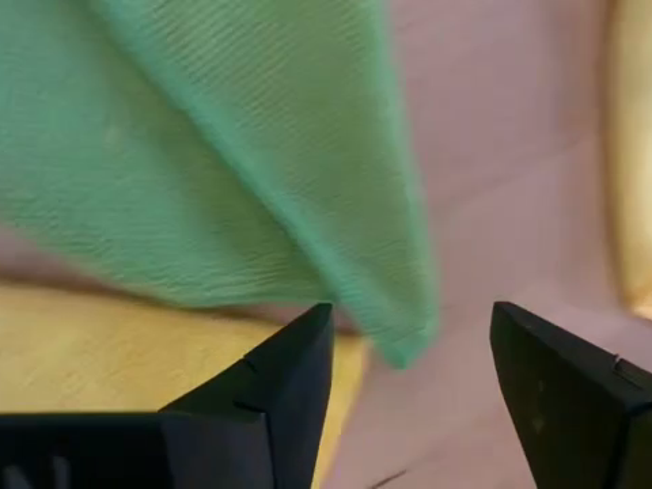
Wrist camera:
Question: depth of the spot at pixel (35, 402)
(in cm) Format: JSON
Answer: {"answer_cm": 13.4}

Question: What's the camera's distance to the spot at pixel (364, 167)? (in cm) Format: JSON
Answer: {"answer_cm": 13.9}

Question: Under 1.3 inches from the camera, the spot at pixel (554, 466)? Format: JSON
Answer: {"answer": false}

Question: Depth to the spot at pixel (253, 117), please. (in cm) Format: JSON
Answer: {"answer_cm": 12.7}

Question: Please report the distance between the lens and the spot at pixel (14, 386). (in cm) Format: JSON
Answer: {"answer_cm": 13.2}

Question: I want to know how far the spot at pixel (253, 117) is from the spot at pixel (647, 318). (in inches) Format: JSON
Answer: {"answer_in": 7.8}

